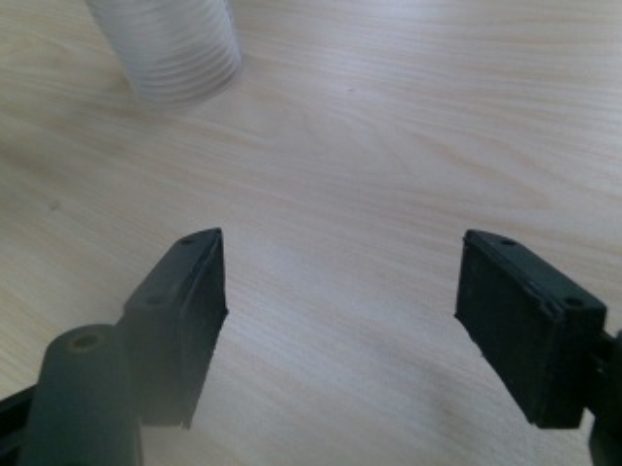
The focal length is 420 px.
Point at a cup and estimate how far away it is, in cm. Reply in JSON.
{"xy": [172, 35], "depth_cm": 21.0}
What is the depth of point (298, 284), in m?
0.159
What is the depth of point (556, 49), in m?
0.216
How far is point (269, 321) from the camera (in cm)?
15.2
